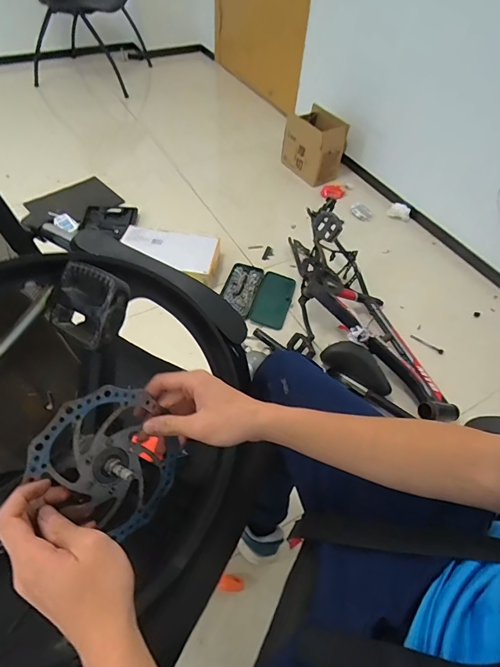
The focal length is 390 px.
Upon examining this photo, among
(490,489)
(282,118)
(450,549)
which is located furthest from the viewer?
(282,118)

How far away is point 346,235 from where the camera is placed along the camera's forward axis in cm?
165.3

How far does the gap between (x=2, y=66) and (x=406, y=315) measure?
236.8cm

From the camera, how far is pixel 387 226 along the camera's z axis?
1.707m

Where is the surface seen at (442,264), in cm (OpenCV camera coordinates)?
(78.4, -27.9, 159.3)

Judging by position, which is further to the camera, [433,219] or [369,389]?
[433,219]

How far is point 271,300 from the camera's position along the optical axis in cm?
141.4

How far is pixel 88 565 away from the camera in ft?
0.971

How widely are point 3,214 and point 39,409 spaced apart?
29.1 cm

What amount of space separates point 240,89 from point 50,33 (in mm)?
1016

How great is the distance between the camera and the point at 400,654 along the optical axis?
0.353 meters

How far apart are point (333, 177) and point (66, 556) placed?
1.846 meters

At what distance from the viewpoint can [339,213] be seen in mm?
1743

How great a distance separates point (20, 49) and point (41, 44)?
106mm

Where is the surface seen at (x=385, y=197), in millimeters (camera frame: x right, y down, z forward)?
(606, -609, 1756)

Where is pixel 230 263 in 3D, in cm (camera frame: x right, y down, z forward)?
(-7.4, -26.4, 147.6)

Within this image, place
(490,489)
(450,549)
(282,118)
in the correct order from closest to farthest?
(490,489) < (450,549) < (282,118)

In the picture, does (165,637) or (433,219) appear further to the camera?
(433,219)

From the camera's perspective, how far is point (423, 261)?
5.245ft

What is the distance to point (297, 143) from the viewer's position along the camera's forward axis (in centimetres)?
173.6

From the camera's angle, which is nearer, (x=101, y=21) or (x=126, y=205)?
(x=126, y=205)

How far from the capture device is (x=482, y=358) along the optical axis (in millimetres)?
1344

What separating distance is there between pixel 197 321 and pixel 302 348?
75.4cm
